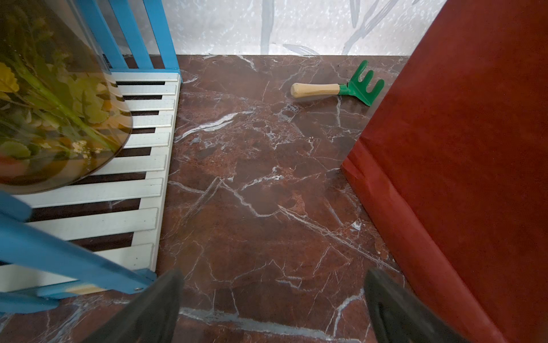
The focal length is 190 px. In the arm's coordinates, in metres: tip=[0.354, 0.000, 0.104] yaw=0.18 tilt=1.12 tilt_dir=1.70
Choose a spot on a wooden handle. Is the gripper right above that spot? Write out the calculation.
Wooden handle: pixel (301, 89)
Going straight down, the gripper lands at: (262, 299)
Gap right in the picture ≈ 0.054 m
Gap up in the picture ≈ 0.269 m
Picture right, in the arm's axes = (cos(yaw), sin(yaw)) = (cos(0.18), sin(0.18)) = (0.984, 0.179)
Picture up, in the arm's axes = (-sin(yaw), cos(yaw)) = (-0.179, 0.984)
Move = gap right * picture right + gap up * picture up = 0.054 * (0.984, 0.179) + 0.269 * (-0.179, 0.984) = (0.005, 0.274) m
Goal = tip + move = (0.354, 0.000) + (0.005, 0.274) = (0.359, 0.274) m
Distance to move = sqrt(0.005^2 + 0.274^2) = 0.274 m
Lined up (within 0.02 m)? 0.274 >= 0.02, so no
